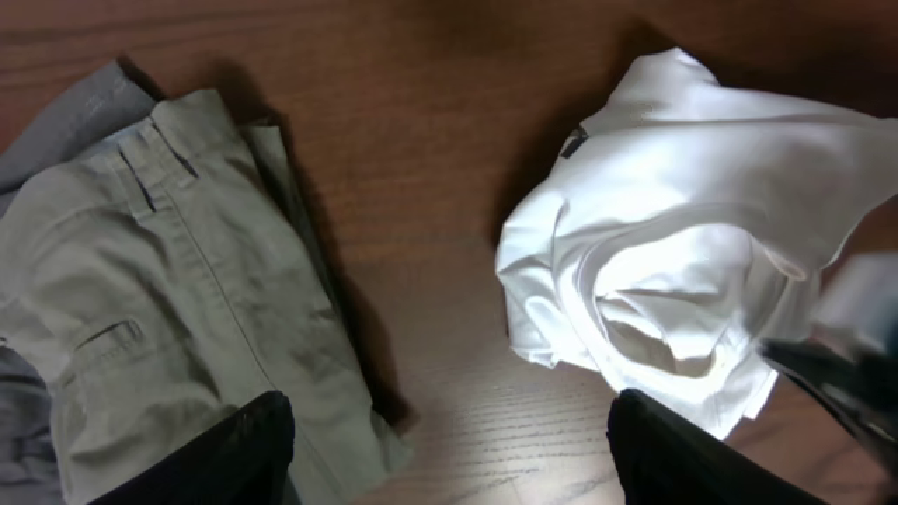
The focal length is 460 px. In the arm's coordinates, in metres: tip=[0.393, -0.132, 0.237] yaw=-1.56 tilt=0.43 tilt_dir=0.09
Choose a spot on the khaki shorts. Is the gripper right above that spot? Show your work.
Khaki shorts: pixel (170, 320)
Spot straight below the gripper: (462, 287)
Offset right in the image ≈ -0.173 m
Offset up in the image ≈ -0.013 m
Image right, in the arm's axes = (cos(yaw), sin(yaw)) = (cos(-1.56), sin(-1.56)) = (0.011, -1.000)
Image up, in the arm's axes = (-sin(yaw), cos(yaw)) = (1.000, 0.011)
Move = offset right * image right + offset up * image up = -0.173 * (0.011, -1.000) + (-0.013) * (1.000, 0.011) = (-0.015, 0.173) m
Target = tip + move = (0.393, -0.132) + (-0.015, 0.173) = (0.378, 0.041) m
Length of the move = sqrt((-0.015)^2 + 0.173^2) = 0.174 m
Lined up (within 0.02 m)? 0.174 >= 0.02, so no
